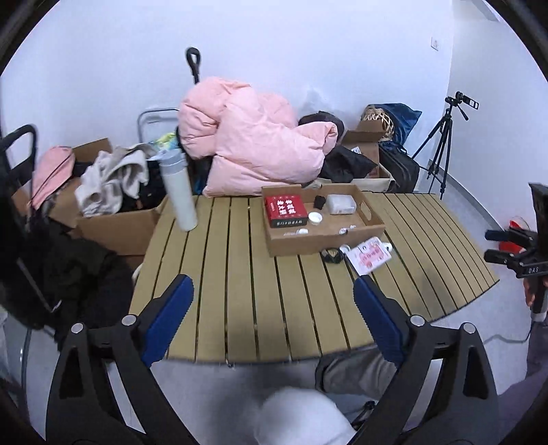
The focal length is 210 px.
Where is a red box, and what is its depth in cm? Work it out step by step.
Location: (286, 211)
Opposite edges: (266, 212), (305, 209)
Size in the image = √((305 − 266)² + (212 − 209)²) = 39 px
Real size ≈ 11.1 cm
Distance = focal length × real size ÷ size in the image = 210 × 11.1 ÷ 39 = 59.8 cm
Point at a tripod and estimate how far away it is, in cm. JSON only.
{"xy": [432, 170], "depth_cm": 108.6}
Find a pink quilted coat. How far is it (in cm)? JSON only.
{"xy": [252, 133], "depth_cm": 58.8}
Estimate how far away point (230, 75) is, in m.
0.847
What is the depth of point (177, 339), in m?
0.328
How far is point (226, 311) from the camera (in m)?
0.388
